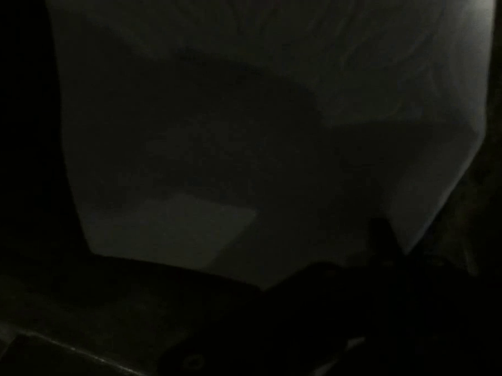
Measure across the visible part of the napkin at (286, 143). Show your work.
Physical size ≈ 15.9 cm
Edges: (61, 143), (481, 143)
Size in pixels = 481 - 61 = 420 px
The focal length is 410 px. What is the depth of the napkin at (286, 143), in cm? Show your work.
Depth = focal length * physical size / size in pixels = 410 * 15.9 / 420 = 15.5 cm
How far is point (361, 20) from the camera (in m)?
0.118
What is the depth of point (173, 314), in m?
0.261
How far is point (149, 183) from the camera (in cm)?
17.0
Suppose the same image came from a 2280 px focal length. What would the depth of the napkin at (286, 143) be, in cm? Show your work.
Depth = focal length * physical size / size in pixels = 2280 * 15.9 / 420 = 86.3 cm
